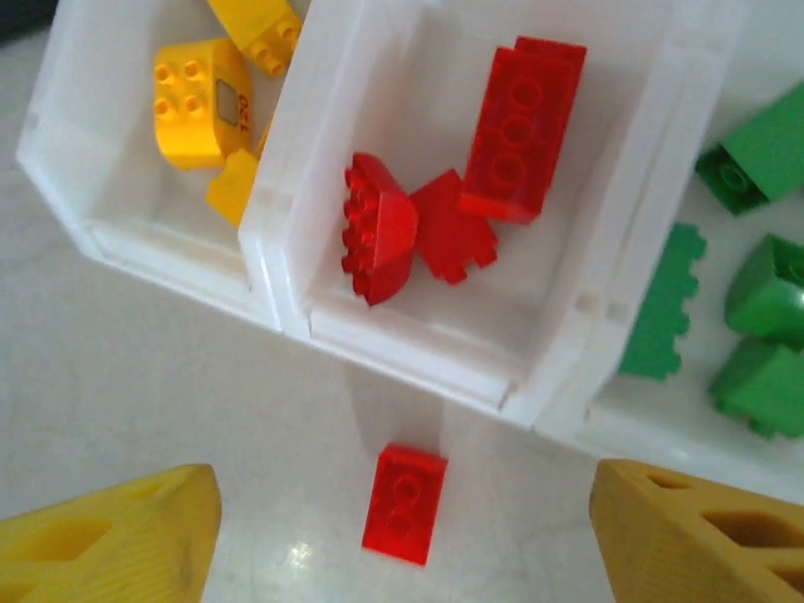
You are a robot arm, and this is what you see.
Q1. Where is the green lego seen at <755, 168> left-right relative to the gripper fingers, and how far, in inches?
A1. right 5.3

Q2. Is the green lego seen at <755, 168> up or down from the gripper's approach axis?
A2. up

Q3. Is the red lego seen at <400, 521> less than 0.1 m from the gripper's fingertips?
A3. no

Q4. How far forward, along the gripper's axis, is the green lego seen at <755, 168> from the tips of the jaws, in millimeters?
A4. 124

